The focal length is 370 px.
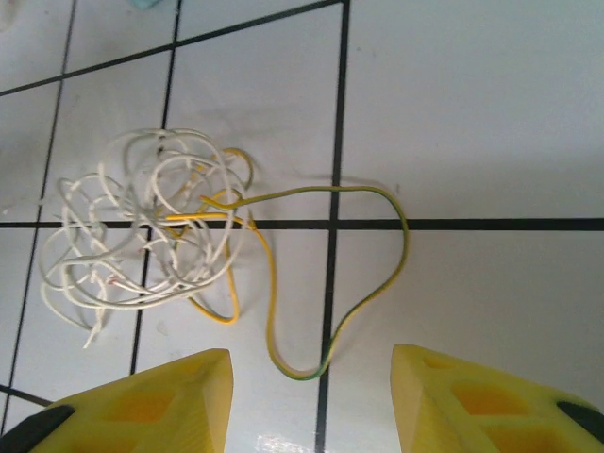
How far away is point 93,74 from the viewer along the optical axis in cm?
23.2

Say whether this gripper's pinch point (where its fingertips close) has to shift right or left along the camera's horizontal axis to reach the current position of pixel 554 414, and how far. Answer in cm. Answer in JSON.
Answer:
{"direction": "right", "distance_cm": 3.9}

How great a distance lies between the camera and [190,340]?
0.168m

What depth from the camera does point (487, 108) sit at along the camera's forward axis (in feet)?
0.423

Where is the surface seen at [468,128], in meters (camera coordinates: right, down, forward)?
(0.059, -0.036, 0.130)

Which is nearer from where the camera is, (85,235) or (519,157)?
(519,157)

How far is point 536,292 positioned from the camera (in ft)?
0.375

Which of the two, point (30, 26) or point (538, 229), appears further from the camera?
point (30, 26)

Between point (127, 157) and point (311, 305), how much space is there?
0.133 m

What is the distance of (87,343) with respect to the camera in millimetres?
194

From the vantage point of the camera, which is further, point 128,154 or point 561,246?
point 128,154

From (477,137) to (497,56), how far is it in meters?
0.030

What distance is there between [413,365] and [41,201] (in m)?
0.250

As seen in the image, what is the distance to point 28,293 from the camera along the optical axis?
227 mm

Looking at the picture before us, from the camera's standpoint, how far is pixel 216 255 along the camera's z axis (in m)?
0.149

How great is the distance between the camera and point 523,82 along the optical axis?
12.5 centimetres

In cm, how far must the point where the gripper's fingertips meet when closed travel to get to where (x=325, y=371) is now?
5.0

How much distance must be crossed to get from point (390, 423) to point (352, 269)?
5.4 centimetres

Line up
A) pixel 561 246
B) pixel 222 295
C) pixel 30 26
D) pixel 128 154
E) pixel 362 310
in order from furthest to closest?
pixel 30 26 > pixel 128 154 > pixel 222 295 > pixel 362 310 > pixel 561 246

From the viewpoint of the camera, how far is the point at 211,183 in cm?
17.7

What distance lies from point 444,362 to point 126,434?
0.062m

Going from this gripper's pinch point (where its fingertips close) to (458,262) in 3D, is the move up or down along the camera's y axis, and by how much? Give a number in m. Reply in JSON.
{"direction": "up", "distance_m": 0.023}

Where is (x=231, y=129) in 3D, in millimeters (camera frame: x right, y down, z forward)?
(-33, -48, 177)

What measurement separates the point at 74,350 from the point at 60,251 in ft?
0.194

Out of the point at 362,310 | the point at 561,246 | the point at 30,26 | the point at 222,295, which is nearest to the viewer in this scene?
the point at 561,246

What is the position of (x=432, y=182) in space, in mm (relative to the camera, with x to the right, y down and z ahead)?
(47, -17, 133)

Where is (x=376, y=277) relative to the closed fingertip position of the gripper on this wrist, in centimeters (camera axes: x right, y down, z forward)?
(2.5, -1.7, 4.4)
